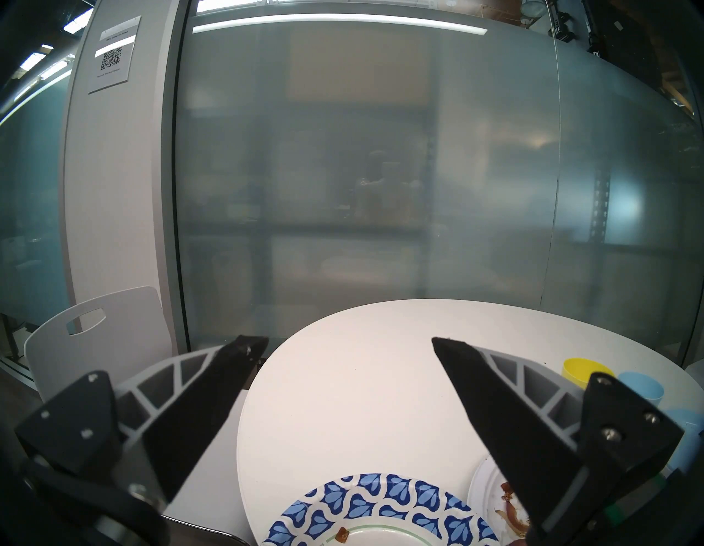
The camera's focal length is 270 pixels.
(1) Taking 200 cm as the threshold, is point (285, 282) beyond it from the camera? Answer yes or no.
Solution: No
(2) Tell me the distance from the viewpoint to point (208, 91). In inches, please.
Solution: 31.0
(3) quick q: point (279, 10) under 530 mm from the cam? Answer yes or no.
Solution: No
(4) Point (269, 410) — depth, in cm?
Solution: 35.4
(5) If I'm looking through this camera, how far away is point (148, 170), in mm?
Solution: 776
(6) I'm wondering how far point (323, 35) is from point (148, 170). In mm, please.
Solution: 713
